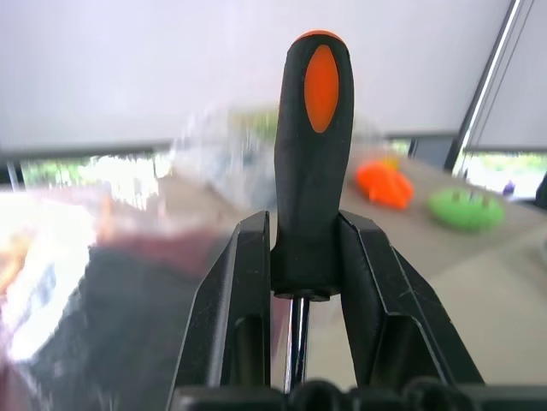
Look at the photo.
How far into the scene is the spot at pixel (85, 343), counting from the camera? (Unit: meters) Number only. 0.226
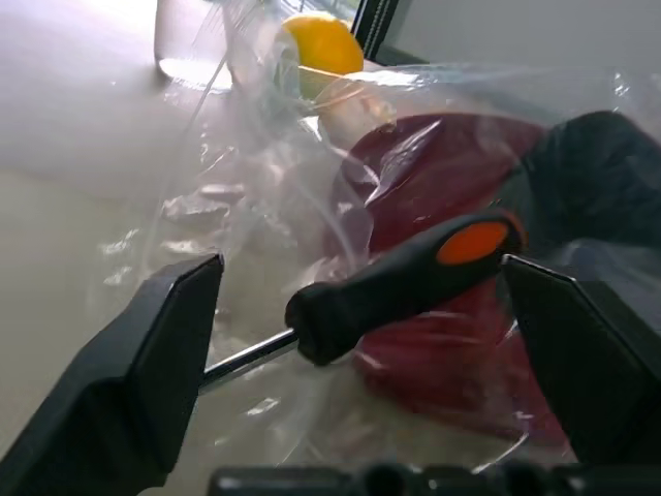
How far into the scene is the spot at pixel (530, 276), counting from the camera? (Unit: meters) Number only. 0.093
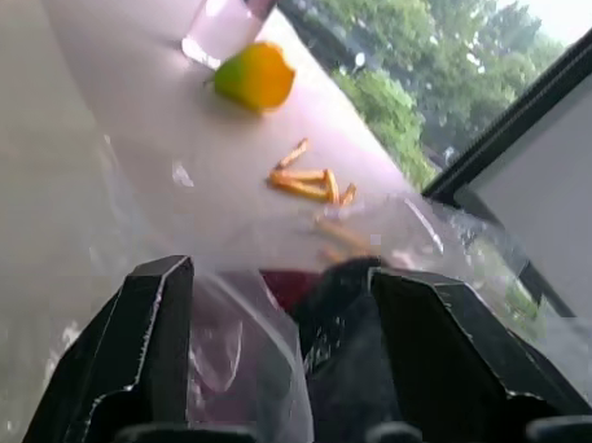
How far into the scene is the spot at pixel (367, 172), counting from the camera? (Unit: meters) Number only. 0.581
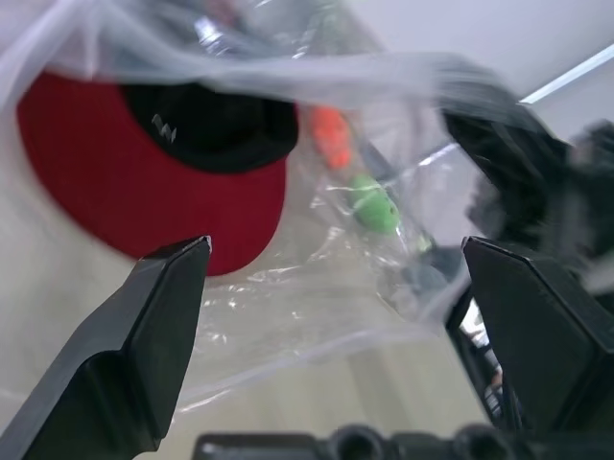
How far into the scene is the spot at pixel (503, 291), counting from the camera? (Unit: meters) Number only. 0.086
